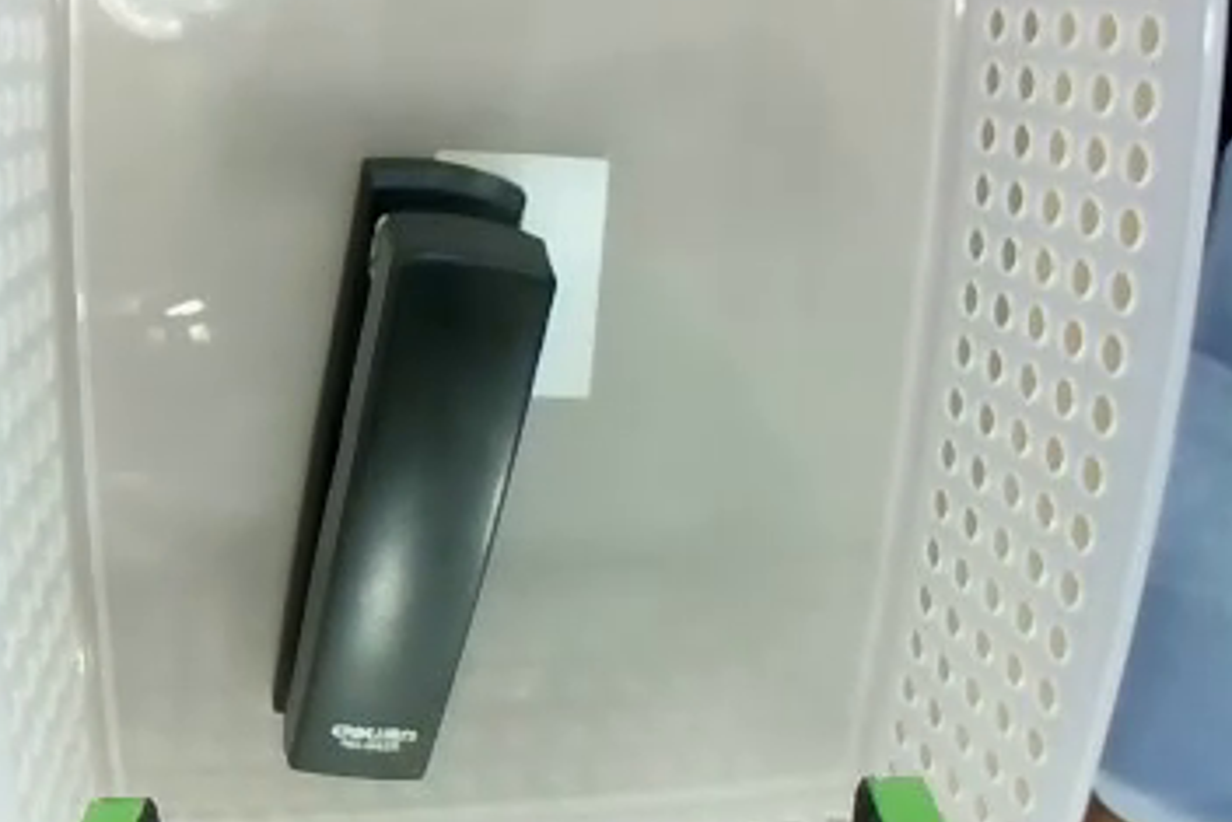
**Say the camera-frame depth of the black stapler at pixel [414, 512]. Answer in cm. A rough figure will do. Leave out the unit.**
22

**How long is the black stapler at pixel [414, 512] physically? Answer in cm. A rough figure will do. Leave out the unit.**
12

